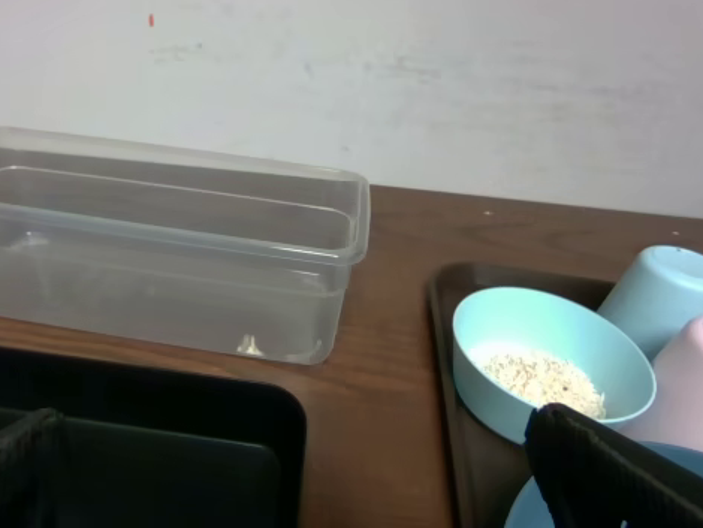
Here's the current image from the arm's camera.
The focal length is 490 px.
Aligning the TCP with the light-blue cup at column 675, row 287 requires a shift to the right.
The light-blue cup at column 675, row 287 lies ahead of the gripper tips, along the gripper axis, by 21 cm.
